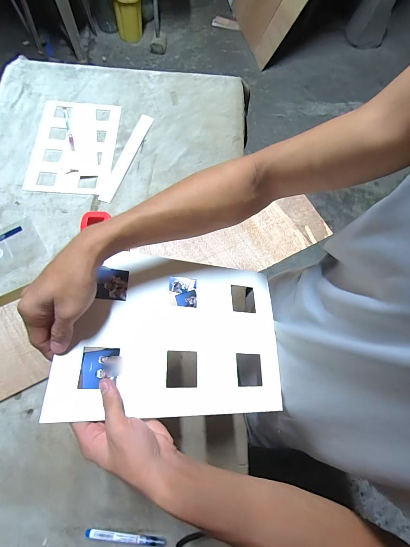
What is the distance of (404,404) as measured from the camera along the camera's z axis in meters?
0.18

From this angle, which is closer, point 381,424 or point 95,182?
point 381,424

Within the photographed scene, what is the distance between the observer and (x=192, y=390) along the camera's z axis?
318mm

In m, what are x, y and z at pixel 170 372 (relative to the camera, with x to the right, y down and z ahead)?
(-0.043, 0.123, 0.319)

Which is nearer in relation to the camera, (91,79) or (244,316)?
(244,316)

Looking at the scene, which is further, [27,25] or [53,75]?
[27,25]

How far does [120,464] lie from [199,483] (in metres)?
0.08

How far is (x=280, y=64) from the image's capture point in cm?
193.4

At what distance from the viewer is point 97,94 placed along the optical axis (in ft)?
2.47

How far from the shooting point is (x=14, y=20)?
1842 mm

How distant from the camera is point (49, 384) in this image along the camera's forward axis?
0.27 metres

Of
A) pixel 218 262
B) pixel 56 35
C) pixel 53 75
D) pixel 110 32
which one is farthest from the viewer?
pixel 110 32

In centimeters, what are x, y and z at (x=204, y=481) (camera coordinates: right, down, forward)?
(0.0, 20.6, 25.3)

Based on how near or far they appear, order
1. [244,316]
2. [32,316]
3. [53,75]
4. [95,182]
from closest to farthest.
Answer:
[32,316] → [244,316] → [95,182] → [53,75]

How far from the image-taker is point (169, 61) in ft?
6.26

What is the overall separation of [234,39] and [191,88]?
1867mm

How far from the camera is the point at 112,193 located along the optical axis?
0.66m

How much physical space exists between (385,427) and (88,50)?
8.897ft

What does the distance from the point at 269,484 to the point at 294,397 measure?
102mm

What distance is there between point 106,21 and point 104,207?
2.25 metres

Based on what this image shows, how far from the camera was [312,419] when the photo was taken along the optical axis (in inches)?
11.91

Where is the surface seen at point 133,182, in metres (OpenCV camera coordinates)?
(-0.185, -0.236, 0.667)

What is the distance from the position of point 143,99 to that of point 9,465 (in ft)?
3.06
